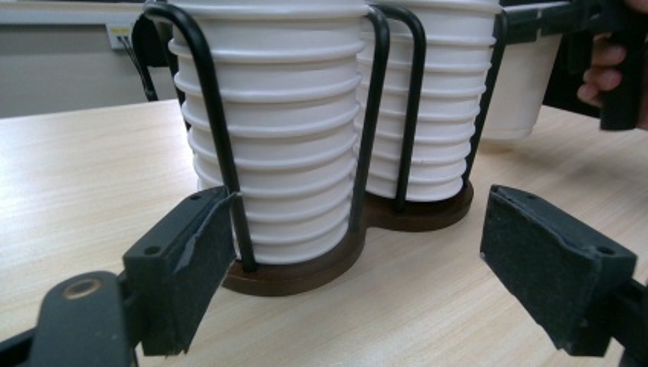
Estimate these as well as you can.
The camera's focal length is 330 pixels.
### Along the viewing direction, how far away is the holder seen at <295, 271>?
17 cm

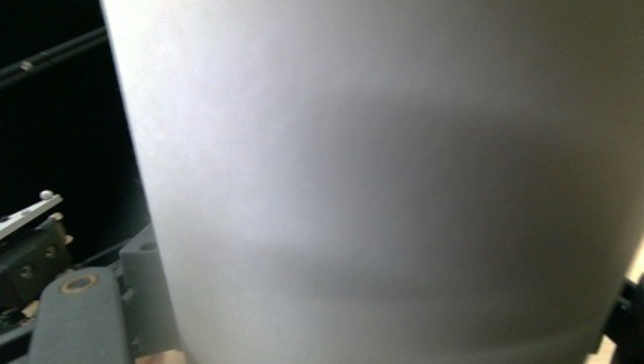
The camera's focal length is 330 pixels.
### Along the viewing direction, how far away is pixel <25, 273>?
21 cm

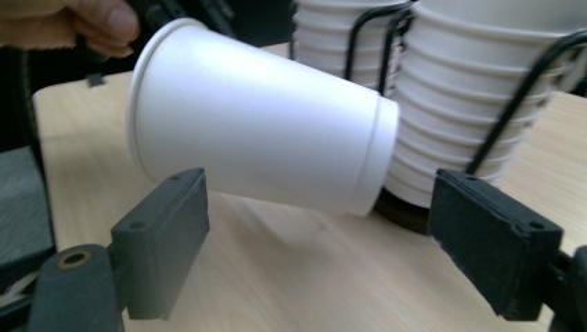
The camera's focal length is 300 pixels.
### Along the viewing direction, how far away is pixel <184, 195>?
8 cm

